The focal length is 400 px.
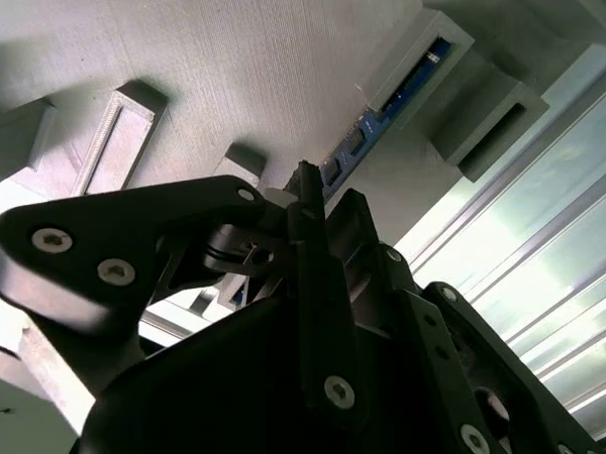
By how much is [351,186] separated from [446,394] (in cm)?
11.4

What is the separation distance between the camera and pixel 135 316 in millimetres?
71

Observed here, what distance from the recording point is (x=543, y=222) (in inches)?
7.48

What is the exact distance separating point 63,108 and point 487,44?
168mm

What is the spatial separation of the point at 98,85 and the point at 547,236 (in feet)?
0.70

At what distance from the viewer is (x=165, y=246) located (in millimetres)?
92

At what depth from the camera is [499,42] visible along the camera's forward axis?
14.5 centimetres

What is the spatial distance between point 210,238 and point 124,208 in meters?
0.03

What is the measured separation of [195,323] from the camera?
0.768 ft

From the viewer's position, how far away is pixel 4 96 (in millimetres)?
161

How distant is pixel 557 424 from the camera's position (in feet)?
0.28

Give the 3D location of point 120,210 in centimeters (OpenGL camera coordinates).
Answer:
(-4.0, 0.4, -8.7)

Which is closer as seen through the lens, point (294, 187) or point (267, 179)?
point (294, 187)

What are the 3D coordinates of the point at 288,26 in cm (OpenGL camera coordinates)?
(-0.5, 7.3, -14.4)

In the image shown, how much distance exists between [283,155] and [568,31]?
0.11 m

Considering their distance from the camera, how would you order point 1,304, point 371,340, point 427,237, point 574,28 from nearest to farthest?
point 1,304
point 371,340
point 574,28
point 427,237

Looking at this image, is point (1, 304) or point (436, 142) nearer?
point (1, 304)

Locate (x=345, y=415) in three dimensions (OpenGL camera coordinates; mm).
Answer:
(7, -30, -65)

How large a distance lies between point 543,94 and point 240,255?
0.14m

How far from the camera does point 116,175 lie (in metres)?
0.17

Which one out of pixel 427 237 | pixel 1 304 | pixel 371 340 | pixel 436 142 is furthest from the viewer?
pixel 427 237

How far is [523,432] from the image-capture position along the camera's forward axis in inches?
3.46

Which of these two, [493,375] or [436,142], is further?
[436,142]
